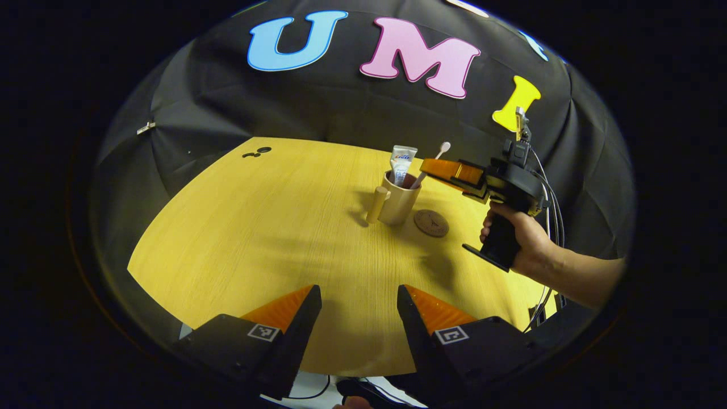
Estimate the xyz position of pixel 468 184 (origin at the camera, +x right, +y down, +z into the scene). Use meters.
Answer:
(0.134, -0.036, 0.202)

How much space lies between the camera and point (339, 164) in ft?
1.806

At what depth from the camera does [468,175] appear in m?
0.200

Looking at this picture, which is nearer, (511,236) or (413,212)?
(511,236)

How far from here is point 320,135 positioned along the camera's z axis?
625mm

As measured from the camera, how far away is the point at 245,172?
0.437 meters

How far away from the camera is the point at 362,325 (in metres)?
0.212

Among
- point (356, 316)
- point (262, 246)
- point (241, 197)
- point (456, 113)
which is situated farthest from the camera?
point (456, 113)

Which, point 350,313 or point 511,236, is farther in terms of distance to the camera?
point 350,313

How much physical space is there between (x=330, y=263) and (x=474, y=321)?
0.246m

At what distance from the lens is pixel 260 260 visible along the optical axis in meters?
0.258

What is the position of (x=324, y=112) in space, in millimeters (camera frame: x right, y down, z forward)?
(-131, -383, 541)

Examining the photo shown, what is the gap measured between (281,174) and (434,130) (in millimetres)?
535

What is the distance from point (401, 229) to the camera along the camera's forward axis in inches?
14.89

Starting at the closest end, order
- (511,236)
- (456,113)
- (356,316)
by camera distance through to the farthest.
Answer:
(511,236)
(356,316)
(456,113)

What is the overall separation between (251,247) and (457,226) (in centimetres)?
46.3

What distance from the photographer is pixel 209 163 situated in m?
0.528

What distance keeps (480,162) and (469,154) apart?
8.2cm

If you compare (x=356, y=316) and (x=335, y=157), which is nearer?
(x=356, y=316)

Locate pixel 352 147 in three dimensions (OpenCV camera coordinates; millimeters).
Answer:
(-36, -273, 671)

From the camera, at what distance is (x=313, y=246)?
0.306 metres

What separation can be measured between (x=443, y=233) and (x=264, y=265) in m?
0.373

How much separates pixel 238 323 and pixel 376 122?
0.666 meters
